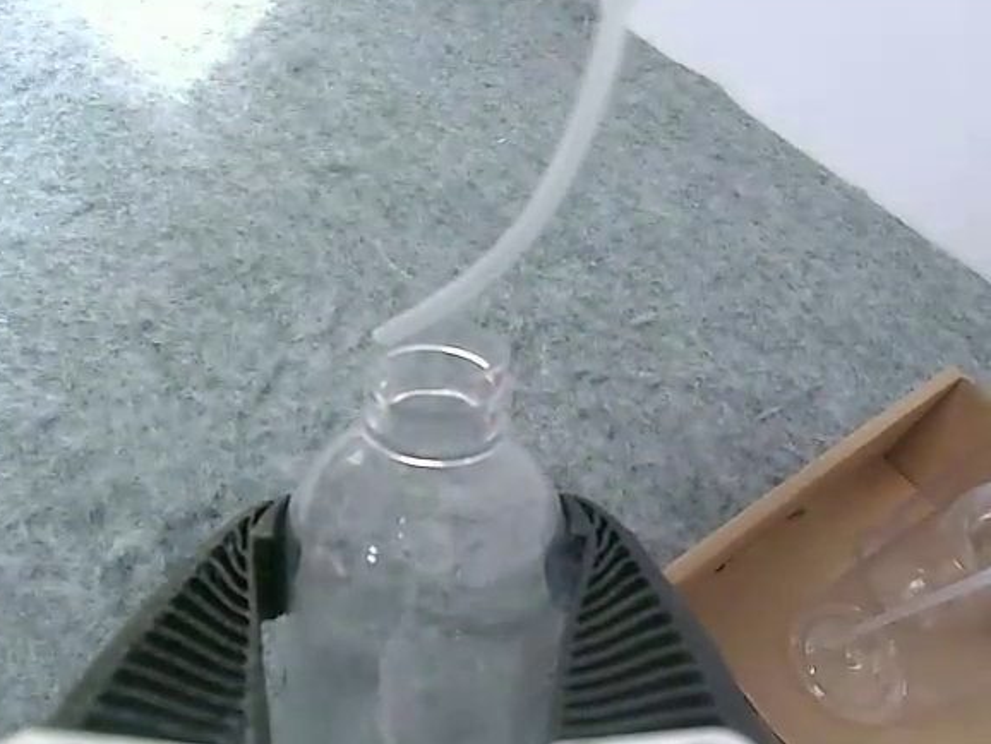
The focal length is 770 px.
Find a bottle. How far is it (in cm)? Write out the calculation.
Pixel: (420, 638)
Edges: (291, 546), (552, 559)
Apparent size = sqrt((552 - 291)**2 + (559 - 546)**2) = 261 px
Real size ~ 4.0 cm
Distance from the camera = focal length * real size / apparent size = 770 * 4.0 / 261 = 11.8 cm
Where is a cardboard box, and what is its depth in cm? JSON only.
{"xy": [760, 568], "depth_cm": 26.0}
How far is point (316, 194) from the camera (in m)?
0.326
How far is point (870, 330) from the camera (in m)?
0.338
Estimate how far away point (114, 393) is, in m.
0.261
